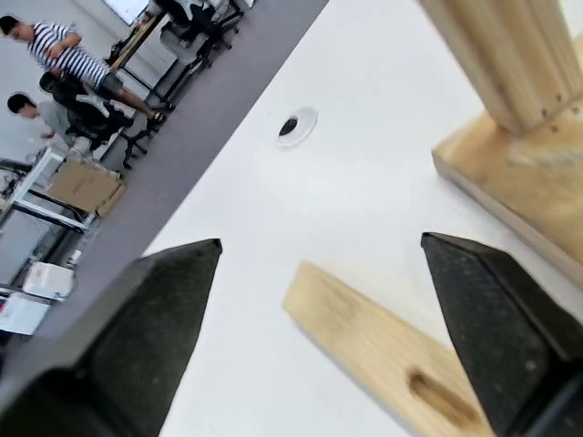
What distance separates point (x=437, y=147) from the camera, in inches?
7.4 inches.

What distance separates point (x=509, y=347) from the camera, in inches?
2.3 inches.

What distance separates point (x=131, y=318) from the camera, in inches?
2.2 inches.

